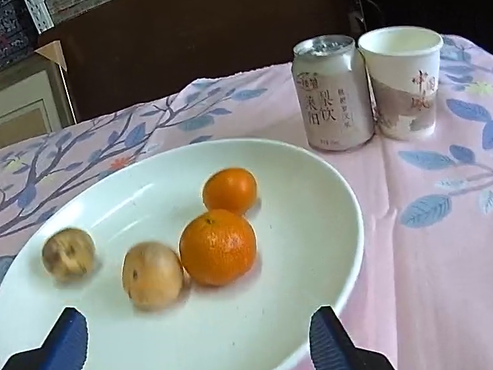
To get the small tan fruit at pixel (151,277) onto the paper cup at pixel (401,58), is the required image direction down or up? up
Picture the camera frozen in place: which way must the small tan fruit at pixel (151,277) move to reach the horizontal centre of the image? right
I need the paper cup at pixel (401,58) at the small tan fruit at pixel (151,277). Do I move it left or right in the picture? left
Taking the white plate at pixel (188,360) as the reference point, is the drink can at pixel (331,82) to the right or to the left in the picture? right
Relative to the photo, should the white plate at pixel (188,360) be pushed down or up so it arrives at the small tan fruit at pixel (151,277)? up
The drink can at pixel (331,82) stays where it is. Does the small tan fruit at pixel (151,277) need to move up or down in the image to get there? up
Is the small tan fruit at pixel (151,277) more than 9 centimetres in width? no
